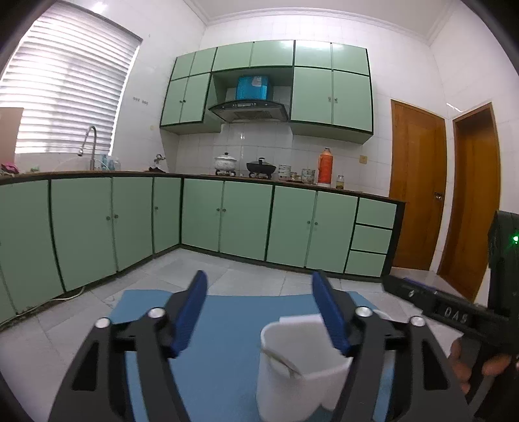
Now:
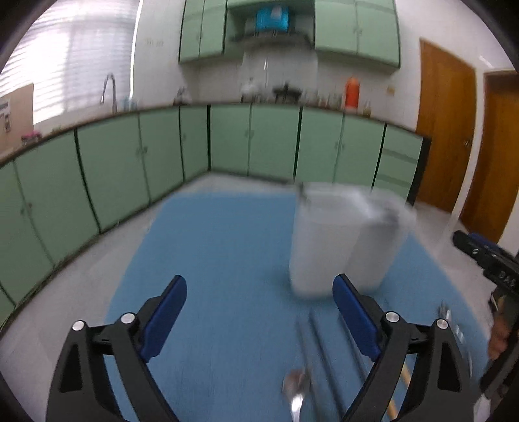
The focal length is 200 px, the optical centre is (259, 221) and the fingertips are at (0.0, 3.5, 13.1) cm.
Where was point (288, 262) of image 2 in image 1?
[255, 390]
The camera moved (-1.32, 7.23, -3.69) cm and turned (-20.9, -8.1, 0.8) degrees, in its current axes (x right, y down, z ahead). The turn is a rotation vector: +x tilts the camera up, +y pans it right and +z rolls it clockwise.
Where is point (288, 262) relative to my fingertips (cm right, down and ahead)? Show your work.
Same point in image 1: (255, 390)
Lens distortion: too large to triangulate
Depth ≈ 28.9 cm
Right of the camera ≈ 4.2 cm
Down from the camera ≈ 6.1 cm
From the fingertips = (right, down, depth) - fingertips = (4.2, 6.1, 28.9) - (0.0, 3.5, 13.1) = (4.2, 2.6, 15.8) cm
Between the fingers? no
